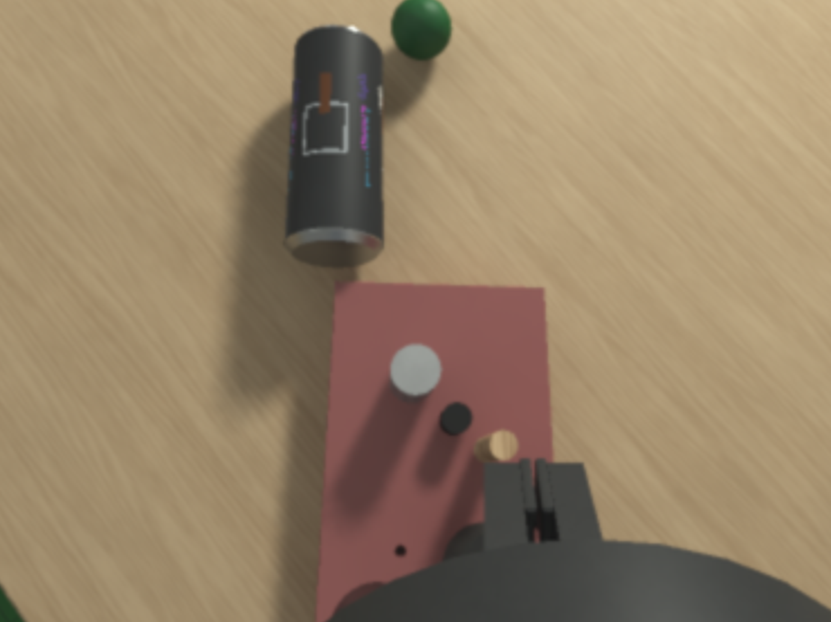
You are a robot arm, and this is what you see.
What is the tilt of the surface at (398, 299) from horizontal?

0°

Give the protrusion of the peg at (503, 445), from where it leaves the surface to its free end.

2 inches

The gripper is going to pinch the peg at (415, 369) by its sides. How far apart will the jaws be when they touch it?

1 inch

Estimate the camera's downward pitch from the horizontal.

75°

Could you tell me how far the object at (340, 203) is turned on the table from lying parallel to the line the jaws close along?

87°

